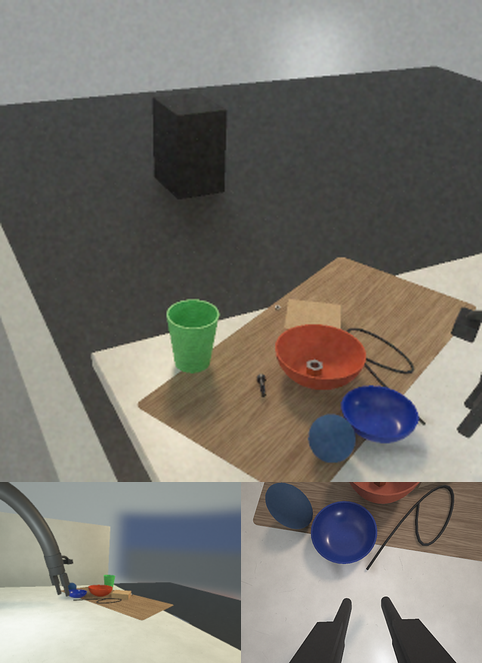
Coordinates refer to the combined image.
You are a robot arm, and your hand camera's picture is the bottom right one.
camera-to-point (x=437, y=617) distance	18.7 cm
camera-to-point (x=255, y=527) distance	20.0 cm
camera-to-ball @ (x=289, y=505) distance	14.4 cm
